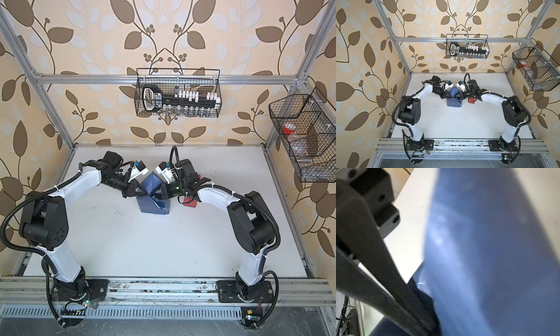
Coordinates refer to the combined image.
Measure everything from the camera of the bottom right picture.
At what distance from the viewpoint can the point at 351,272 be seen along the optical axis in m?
0.089

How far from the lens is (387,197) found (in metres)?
0.140

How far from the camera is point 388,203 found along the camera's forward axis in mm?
144

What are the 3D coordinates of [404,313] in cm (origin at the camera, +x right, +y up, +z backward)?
(-2.3, -3.0, -9.6)

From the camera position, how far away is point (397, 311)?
3.74 inches

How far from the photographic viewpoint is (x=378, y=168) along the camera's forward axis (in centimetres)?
12.7

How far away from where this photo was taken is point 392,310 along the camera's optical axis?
3.70 inches

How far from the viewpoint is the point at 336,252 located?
0.286 ft

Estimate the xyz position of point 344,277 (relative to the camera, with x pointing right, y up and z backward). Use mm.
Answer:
(-49, -11, -88)

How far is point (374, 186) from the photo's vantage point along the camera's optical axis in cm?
12.4
